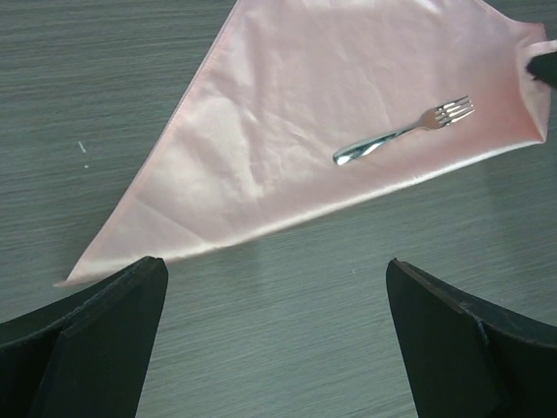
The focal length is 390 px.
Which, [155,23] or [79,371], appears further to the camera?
[155,23]

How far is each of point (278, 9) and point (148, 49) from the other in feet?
0.442

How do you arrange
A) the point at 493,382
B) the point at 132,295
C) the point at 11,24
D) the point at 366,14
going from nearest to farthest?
the point at 493,382
the point at 132,295
the point at 11,24
the point at 366,14

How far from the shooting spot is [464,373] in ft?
0.283

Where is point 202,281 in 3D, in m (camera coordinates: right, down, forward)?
(-0.069, 0.066, 0.351)

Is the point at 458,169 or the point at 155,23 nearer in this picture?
the point at 155,23

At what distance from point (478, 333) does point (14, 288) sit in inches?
14.05

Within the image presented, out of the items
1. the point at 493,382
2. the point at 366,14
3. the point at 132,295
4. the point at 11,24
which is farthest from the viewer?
the point at 366,14

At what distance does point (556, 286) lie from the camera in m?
0.431

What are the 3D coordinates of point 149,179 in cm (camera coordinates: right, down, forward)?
(-11.6, -2.6, 34.9)

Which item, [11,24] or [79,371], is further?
[11,24]

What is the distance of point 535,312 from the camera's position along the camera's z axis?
1.383 ft

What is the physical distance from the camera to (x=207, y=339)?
347 millimetres

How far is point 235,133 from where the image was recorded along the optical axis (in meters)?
0.369

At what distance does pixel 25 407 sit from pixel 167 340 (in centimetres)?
29.0

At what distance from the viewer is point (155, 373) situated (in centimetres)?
33.5

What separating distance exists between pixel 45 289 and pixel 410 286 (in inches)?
12.43

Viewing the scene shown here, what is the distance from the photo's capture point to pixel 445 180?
0.413m

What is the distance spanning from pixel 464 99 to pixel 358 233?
194 mm

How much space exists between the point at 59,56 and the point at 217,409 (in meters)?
0.345

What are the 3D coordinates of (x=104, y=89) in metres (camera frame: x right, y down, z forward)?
(-0.156, -0.107, 0.350)

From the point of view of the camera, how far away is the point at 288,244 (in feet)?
1.217

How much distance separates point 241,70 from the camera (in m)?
0.374
